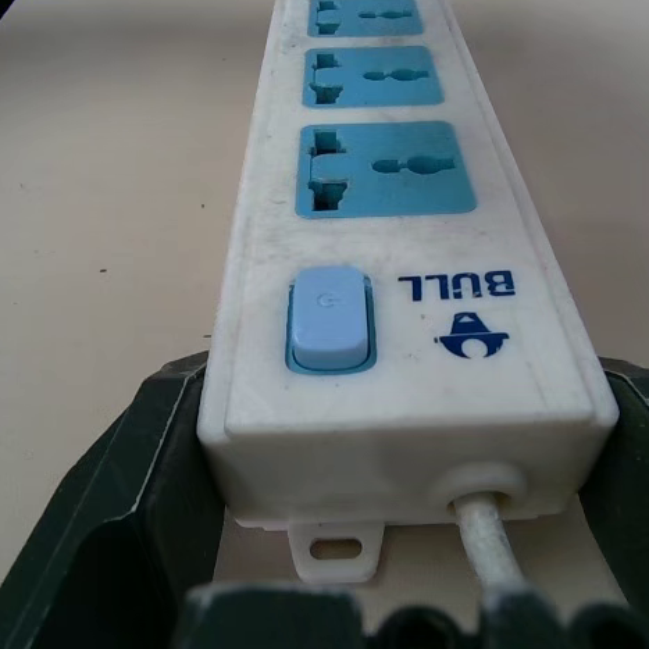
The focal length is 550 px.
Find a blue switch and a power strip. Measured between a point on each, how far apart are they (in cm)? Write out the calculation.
Blue switch: pixel (330, 323), depth ≈ 7.4 cm
Power strip: pixel (403, 367), depth ≈ 7.3 cm
Offset in the image plane ≈ 1.1 cm
Depth offset = 7.4 − 7.3 = 0.1 cm
Distance = √(offset in the image plane² + depth offset²) = √(1.1² + 0.1²) = 1.1 cm
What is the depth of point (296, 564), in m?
0.086
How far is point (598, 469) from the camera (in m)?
0.077
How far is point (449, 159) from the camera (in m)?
0.105
